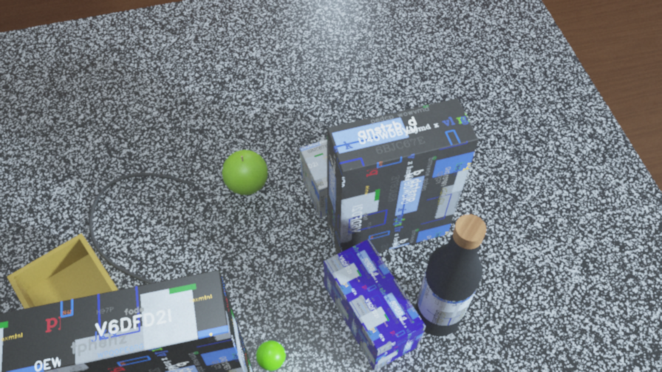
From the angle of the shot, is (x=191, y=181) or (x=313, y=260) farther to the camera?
(x=191, y=181)

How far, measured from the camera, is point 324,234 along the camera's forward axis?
0.90m

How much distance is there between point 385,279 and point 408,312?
4.8 cm

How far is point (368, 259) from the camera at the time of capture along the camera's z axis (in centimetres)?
79.3

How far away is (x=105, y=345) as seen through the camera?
508 mm

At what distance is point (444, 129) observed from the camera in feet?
2.35

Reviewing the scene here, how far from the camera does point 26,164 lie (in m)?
0.95

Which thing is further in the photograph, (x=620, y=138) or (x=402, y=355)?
(x=620, y=138)

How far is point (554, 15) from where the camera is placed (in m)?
2.26

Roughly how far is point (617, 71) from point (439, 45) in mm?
1290

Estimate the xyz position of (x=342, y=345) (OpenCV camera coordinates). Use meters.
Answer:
(0.014, 0.198, 0.812)

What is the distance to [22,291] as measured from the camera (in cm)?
81.4

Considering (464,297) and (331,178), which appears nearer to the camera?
(464,297)

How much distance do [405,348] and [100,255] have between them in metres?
0.42

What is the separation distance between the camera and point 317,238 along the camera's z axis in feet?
2.93

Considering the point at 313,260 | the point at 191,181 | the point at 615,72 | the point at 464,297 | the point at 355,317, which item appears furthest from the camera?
the point at 615,72

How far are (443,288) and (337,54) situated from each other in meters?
0.51

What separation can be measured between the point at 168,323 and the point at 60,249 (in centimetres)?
38.1

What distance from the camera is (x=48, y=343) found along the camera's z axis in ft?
1.67

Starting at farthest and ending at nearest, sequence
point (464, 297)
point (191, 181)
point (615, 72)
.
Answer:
1. point (615, 72)
2. point (191, 181)
3. point (464, 297)

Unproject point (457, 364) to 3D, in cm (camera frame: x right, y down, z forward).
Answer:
(15.5, 21.9, 80.0)

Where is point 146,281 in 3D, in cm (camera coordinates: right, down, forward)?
(-24.0, 12.5, 85.2)

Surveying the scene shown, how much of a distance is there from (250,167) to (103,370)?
40.8 cm
